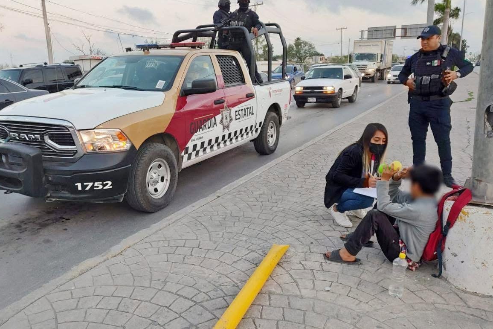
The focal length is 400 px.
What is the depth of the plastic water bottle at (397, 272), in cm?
302.7
